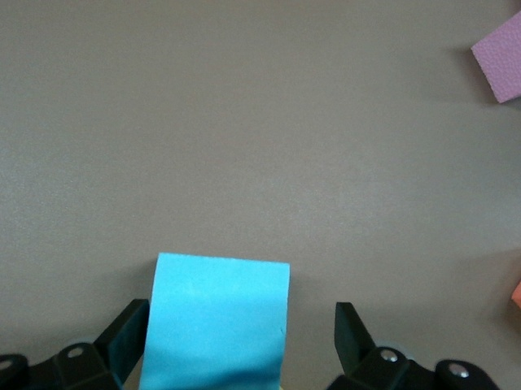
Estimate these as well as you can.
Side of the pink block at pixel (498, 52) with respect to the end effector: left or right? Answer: Right
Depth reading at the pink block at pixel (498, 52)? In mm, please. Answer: 273 mm
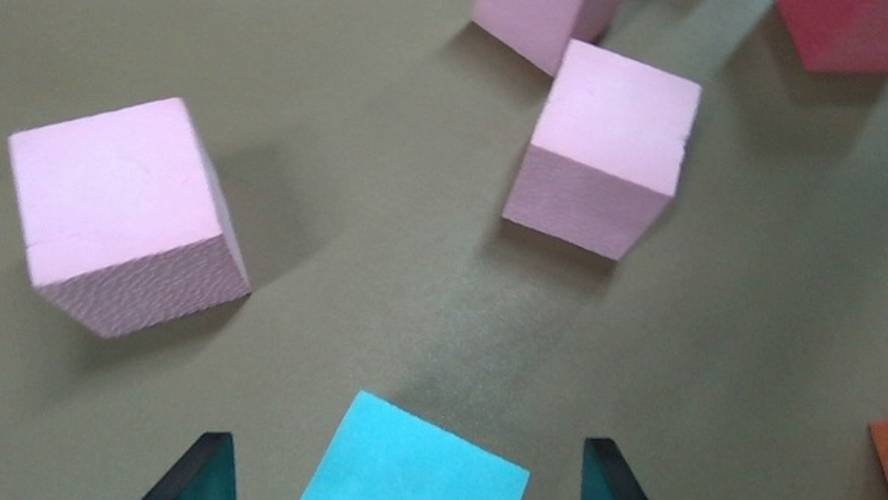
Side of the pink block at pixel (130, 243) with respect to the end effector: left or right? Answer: Left
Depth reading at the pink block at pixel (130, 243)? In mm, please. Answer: 197 mm
